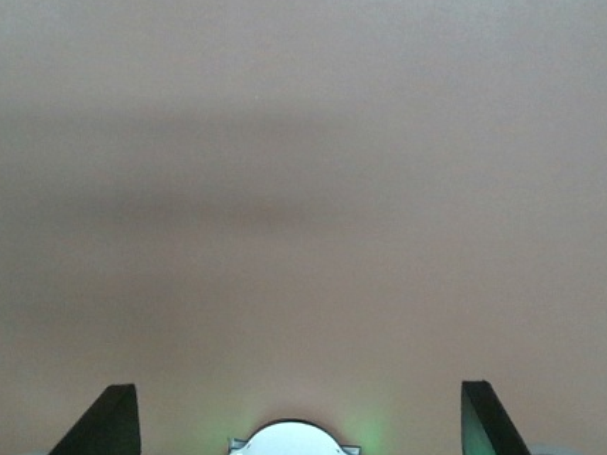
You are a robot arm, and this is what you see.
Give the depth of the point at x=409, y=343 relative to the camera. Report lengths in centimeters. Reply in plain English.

The distance between the lens and the point at x=409, y=343 is 73.6 cm.

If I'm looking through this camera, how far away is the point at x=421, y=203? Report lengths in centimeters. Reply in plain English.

The point at x=421, y=203 has a depth from the camera of 66.6 cm.

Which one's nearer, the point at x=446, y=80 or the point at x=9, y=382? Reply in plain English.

Between the point at x=446, y=80 and the point at x=9, y=382, the one that comes first in depth is the point at x=446, y=80.

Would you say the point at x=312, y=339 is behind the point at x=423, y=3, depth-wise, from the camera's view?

yes

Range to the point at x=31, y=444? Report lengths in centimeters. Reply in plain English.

The scene depth at the point at x=31, y=444 is 84.8 cm.

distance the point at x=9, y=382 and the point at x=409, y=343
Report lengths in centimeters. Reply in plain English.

The actual distance between the point at x=9, y=382 and the point at x=409, y=343 is close to 56.5 cm.

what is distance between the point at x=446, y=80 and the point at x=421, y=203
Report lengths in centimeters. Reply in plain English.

As the crow flies, the point at x=446, y=80 to the point at x=421, y=203 is 15.1 cm.

